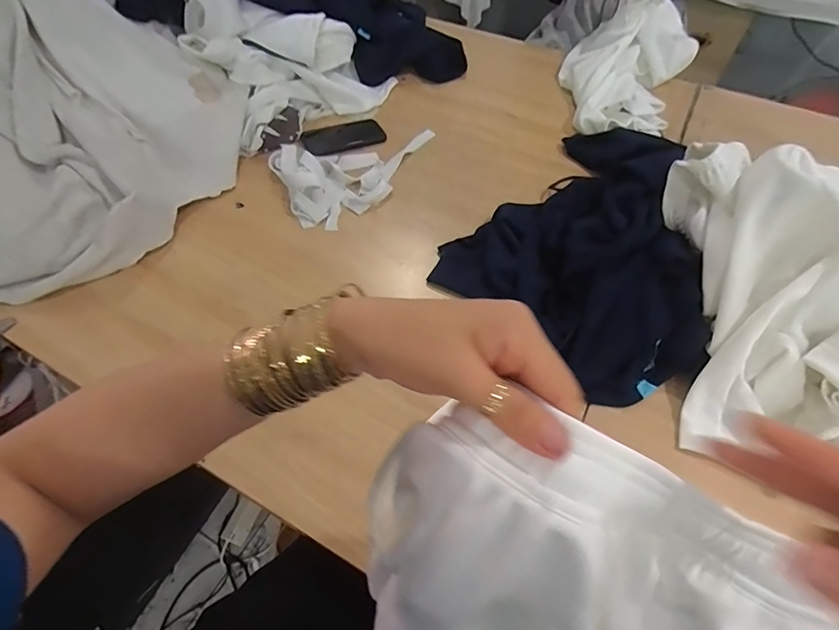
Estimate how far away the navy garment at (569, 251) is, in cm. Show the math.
Opposite edges: (426, 278), (702, 278)
True size ≈ 36.7 cm
Apparent size = 702 - 426 = 276 px
Focal length ≈ 440 px
Distance from the camera = focal length * true size / apparent size = 440 * 36.7 / 276 = 58.5 cm
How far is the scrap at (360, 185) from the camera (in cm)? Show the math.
Opposite edges: (269, 156), (432, 138)
True size ≈ 28.3 cm
Apparent size = sqrt((432 - 269)^2 + (156 - 138)^2) = 164 px
Distance from the camera = focal length * true size / apparent size = 440 * 28.3 / 164 = 75.9 cm
